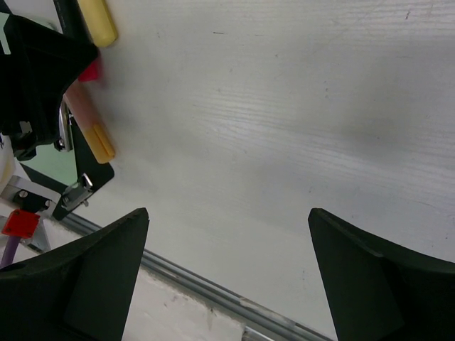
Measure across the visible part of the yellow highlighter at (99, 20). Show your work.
Physical size ≈ 2.3 cm
Opposite edges: (87, 25), (110, 16)
Size in the image = √((110 − 87)² + (25 − 16)²) = 25 px
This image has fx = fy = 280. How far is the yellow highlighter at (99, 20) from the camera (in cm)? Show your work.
Depth = focal length × physical size / size in the image = 280 × 2.3 / 25 = 25.8 cm
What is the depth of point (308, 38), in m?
0.189
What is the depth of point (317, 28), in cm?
18.4
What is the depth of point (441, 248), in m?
0.197
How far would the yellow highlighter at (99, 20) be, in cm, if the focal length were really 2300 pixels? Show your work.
Depth = focal length × physical size / size in the image = 2300 × 2.3 / 25 = 211.6 cm
